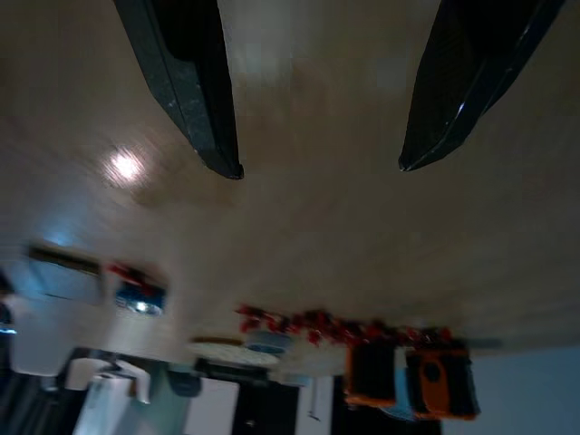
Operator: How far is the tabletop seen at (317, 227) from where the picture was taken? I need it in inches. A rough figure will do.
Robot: Roughly 11 inches from the viewpoint.
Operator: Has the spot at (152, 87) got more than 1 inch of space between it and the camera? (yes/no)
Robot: Yes
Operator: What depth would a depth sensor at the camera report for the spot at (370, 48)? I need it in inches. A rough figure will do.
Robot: 6 inches, roughly.
